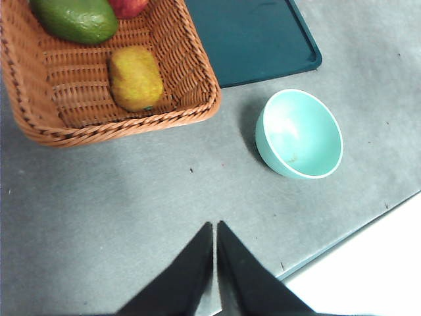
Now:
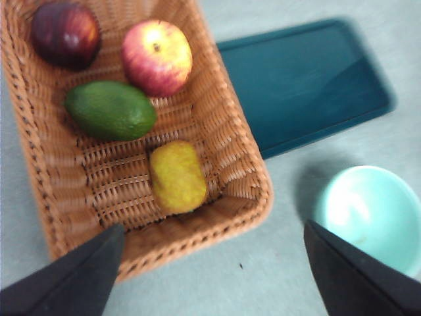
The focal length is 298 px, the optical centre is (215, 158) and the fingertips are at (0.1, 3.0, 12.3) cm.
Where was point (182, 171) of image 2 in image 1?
[141, 66]
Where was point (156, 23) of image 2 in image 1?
out of view
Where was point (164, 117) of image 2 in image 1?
[125, 37]
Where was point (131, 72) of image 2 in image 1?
out of view
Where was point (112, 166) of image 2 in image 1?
[72, 70]
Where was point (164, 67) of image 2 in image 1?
out of view
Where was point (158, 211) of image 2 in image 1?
[117, 112]
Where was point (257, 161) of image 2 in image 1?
[208, 69]
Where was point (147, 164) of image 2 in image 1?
[107, 73]
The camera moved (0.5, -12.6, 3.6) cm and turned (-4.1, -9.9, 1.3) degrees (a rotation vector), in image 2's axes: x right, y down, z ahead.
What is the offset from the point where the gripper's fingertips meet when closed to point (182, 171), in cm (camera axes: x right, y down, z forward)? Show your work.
In image 1: (141, 66)
Lens distortion: small
Without the rotation = (141, 66) rotated by (4.1, 9.9, -1.3) degrees = (191, 46)
Parallax in y = 46 - 171 = -125 px
Pixels from centre = 46 - 158 = -112 px
Depth = (focal length × move down - pixels from centre × move ahead) / parallax = (298 × (-12.6) - (-112) × 3.6) / (-125) = (-3754.8 - (-403.2)) / (-125) = -3351.6 / (-125) = 26.8 cm
Right of the camera = (x - centre x) × depth / focal length = (182 - 215) × 26.8 / 298 = -3.0 cm
Down from the camera = (y - centre y) × depth / focal length = (171 - 158) × 26.8 / 298 = 1.2 cm
Offset = (right, down, depth) - fingertips = (-3.0, 1.2, 26.8) - (0.1, 3.0, 12.3) = (-3.1, -1.8, 14.5) cm
Between the fingers? no
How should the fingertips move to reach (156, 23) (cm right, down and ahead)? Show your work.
In image 1: out of view, so can't triangulate
Depth by eye ≈ 29.0 cm
Right of the camera = (x - centre x) × depth / focal length = (156 - 215) × 29.0 / 298 = -5.7 cm
Down from the camera = (y - centre y) × depth / focal length = (23 - 158) × 29.0 / 298 = -13.1 cm
Offset = (right, down, depth) - fingertips = (-5.7, -13.1, 29.0) - (0.1, 3.0, 12.3) = (-5.8, -16.1, 16.7) cm
Between the fingers? no
